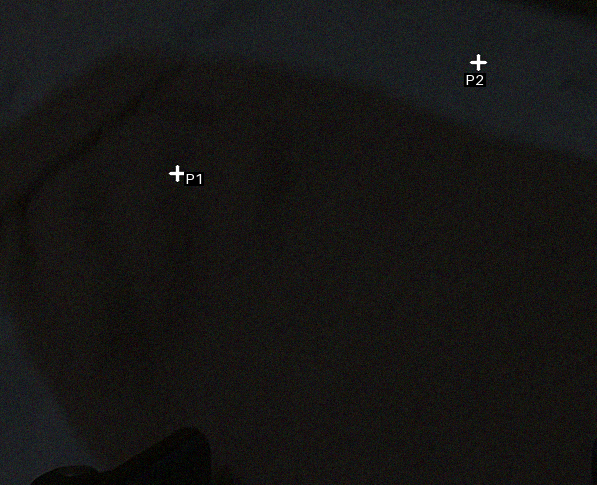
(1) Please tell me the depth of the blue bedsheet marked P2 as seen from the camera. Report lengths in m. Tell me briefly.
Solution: 0.410 m from the camera.
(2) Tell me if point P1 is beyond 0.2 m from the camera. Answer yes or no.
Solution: Yes.
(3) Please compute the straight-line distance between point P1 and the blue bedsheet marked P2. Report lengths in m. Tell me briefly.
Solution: About 0.249 m apart.
